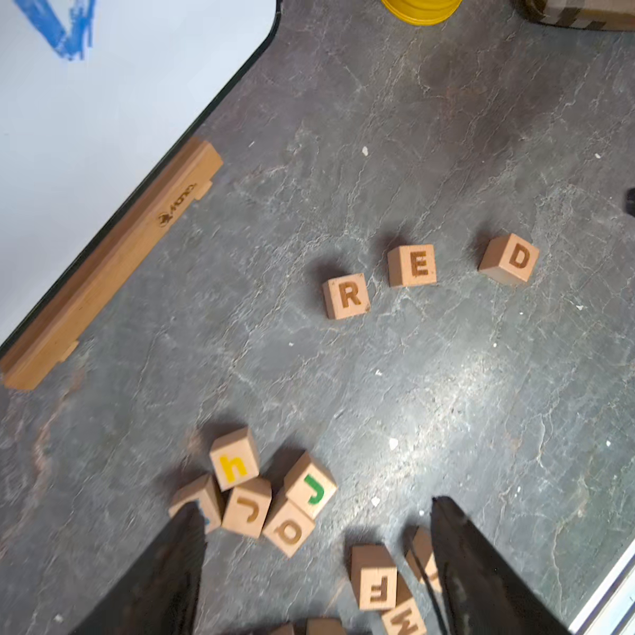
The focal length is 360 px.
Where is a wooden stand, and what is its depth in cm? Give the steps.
Position in the image: (48, 340)
Opposite edges: (8, 387), (214, 148)
Size in pixels = √((214 − 8)² + (387 − 148)²) = 316 px
Actual size ≈ 19.0 cm
Depth = focal length × actual size ÷ size in pixels = 360 × 19.0 ÷ 316 = 21.6 cm
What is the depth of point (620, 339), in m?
0.348
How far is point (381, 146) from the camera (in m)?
0.316
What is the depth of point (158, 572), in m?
0.070
